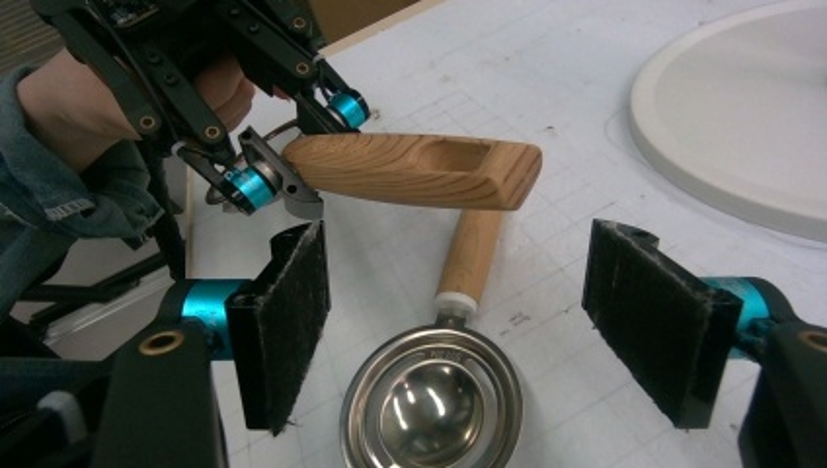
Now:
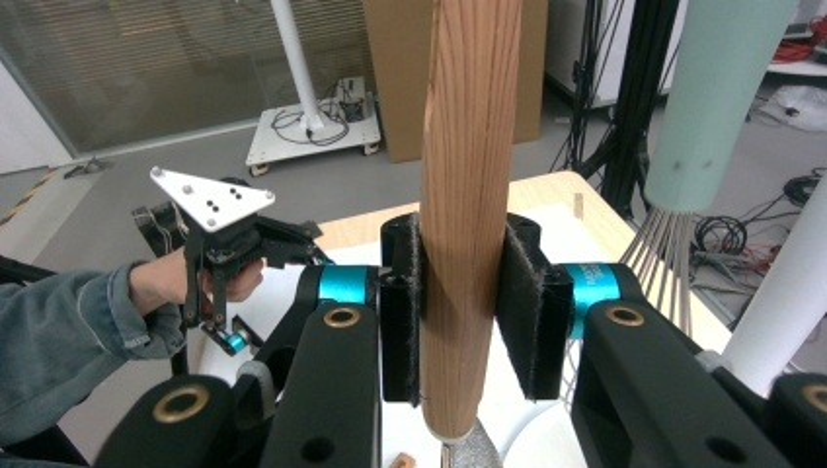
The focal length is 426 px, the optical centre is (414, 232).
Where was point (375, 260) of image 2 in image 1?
[373, 48]
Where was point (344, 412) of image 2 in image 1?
on the gripper
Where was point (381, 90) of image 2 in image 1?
[319, 10]
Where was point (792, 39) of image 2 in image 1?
out of view
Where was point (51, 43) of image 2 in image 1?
out of view
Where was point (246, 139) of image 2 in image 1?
hidden
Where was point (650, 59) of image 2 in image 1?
out of view
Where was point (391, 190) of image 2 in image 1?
hidden
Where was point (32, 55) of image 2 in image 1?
out of view
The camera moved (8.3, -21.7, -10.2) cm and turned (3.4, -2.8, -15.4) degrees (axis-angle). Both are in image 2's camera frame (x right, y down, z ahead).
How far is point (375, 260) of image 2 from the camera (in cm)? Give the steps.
Match in image 1: (373, 48)
Lens distortion: small
Corrected for the turn = (373, 48) rotated by (-3.4, 2.8, 15.4) degrees = (440, 76)
Parallax in y = 76 - 260 = -184 px
Pixels from centre = 76 - 232 = -156 px
Depth = (focal length * move down - pixels from centre * move ahead) / parallax = (426 * (-21.7) - (-156) * (-10.2)) / (-184) = (-9244.2 - 1591.2) / (-184) = -10835.4 / (-184) = 58.9 cm
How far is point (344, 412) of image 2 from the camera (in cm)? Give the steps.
Match in image 1: it moves with the camera, so can't triangulate
Depth by eye ~ 4.9 cm
